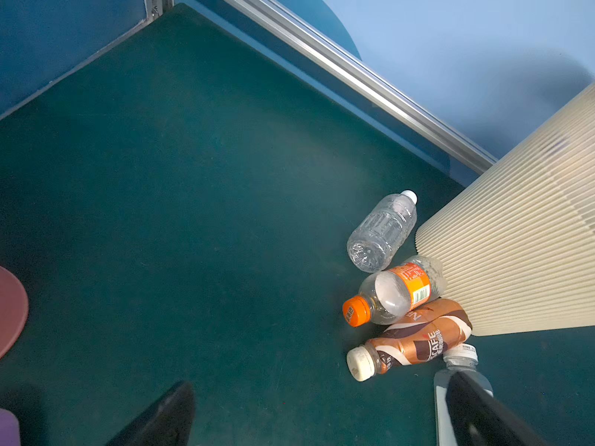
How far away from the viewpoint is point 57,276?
231mm

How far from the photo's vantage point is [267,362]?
0.829ft

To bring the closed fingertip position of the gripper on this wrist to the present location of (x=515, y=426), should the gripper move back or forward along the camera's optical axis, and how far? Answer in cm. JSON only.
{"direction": "back", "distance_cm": 3.1}

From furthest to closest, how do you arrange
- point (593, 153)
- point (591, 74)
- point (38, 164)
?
1. point (591, 74)
2. point (38, 164)
3. point (593, 153)

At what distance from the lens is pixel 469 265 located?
323mm

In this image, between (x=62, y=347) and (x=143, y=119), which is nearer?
(x=62, y=347)

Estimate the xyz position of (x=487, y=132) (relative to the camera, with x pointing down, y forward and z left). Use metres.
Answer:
(-0.160, 0.459, -0.363)

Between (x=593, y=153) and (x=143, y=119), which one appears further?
(x=143, y=119)

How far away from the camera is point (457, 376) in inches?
3.18

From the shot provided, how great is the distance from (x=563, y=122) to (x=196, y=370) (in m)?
0.423

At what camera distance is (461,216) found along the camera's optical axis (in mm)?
329

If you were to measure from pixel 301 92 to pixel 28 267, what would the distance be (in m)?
0.426

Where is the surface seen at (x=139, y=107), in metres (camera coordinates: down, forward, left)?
(-0.134, 0.340, 0.196)

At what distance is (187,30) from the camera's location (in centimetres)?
43.6

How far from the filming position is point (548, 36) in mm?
348

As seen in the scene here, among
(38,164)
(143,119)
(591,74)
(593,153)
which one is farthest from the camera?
(591,74)

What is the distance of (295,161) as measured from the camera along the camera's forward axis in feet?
1.288

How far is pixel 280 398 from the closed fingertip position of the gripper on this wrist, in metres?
0.187

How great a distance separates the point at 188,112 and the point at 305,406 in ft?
1.212

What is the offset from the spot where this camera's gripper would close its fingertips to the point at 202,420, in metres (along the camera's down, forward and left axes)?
(0.104, 0.125, 0.089)

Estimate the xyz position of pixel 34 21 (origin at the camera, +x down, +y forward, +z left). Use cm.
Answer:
(-20.2, 30.9, 28.0)

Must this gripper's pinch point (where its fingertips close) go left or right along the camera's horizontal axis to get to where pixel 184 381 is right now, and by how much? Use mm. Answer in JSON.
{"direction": "left", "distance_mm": 109}

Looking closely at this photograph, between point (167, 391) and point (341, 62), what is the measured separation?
1.513 ft

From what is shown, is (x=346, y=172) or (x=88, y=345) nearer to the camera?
(x=88, y=345)

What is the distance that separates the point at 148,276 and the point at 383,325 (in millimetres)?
279

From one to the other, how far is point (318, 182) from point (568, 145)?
281mm

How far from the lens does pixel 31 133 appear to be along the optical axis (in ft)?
0.924
